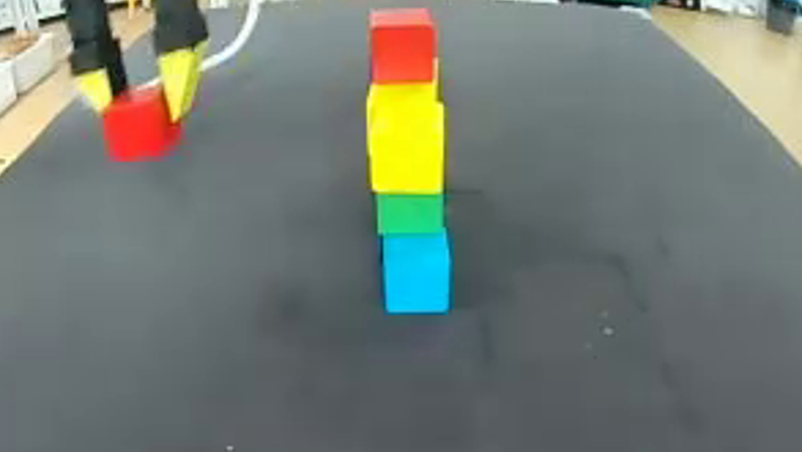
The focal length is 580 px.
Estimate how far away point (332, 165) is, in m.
0.373
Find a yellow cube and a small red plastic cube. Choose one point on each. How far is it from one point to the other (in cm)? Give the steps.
Yellow cube: at (403, 130), depth ≈ 23.0 cm
Small red plastic cube: at (135, 124), depth ≈ 24.3 cm
Gap across the image ≈ 13.7 cm
Depth gap = 24.3 - 23.0 = 1.3 cm
Distance = √(gap across the image² + depth gap²) = √(13.7² + 1.3²) = 13.8 cm
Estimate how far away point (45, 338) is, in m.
0.246
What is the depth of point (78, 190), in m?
0.347
